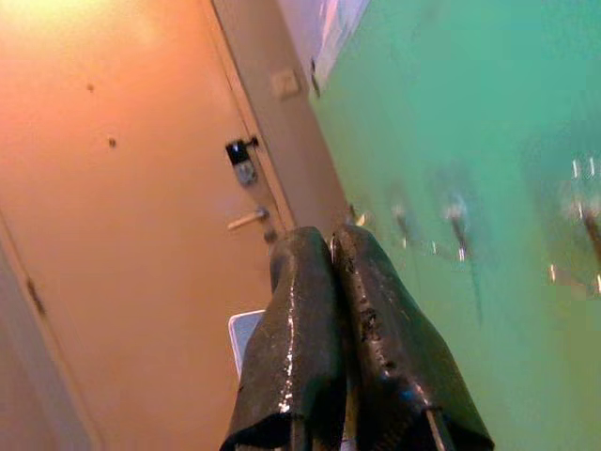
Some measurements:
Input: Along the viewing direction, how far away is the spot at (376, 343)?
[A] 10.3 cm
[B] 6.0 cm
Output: B
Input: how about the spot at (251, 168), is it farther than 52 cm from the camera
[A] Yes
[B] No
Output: A
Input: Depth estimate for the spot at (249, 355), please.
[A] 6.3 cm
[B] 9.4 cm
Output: A
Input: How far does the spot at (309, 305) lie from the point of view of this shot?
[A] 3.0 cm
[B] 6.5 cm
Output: B
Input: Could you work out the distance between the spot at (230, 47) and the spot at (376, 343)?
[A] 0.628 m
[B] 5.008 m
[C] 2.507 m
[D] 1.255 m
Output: D
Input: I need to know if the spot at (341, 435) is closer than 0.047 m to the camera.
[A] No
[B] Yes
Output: A
